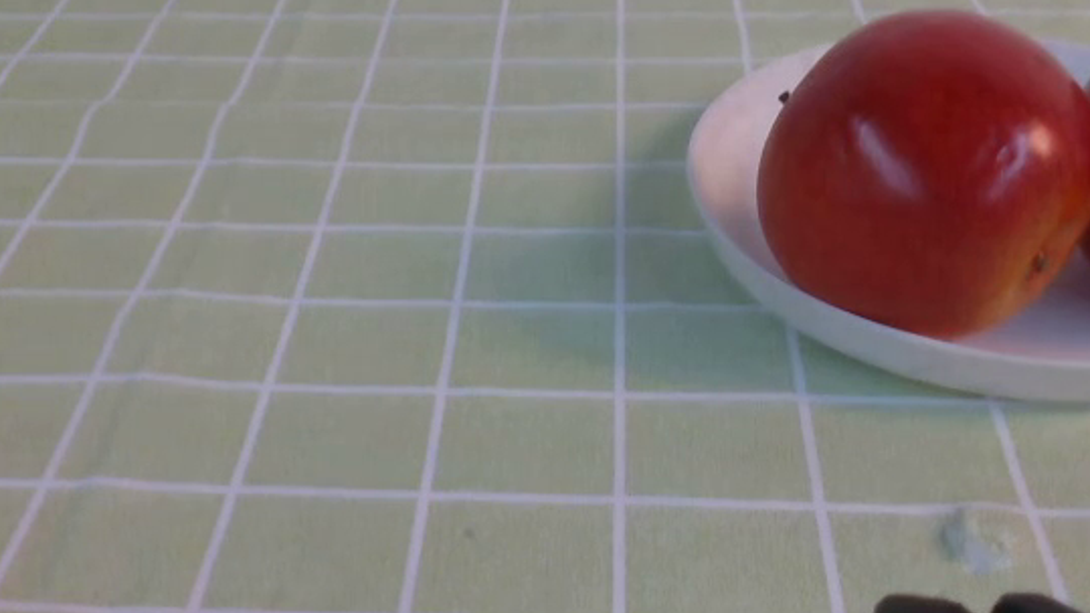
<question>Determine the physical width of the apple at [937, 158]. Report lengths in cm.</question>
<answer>8.0 cm wide.</answer>
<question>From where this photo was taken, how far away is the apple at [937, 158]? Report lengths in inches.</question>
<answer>Estimated at 11.2 in.</answer>
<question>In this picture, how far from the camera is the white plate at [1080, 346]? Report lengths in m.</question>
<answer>Around 0.327 m.</answer>
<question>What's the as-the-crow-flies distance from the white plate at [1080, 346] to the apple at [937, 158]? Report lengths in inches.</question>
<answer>They're about 3.1 in apart.</answer>
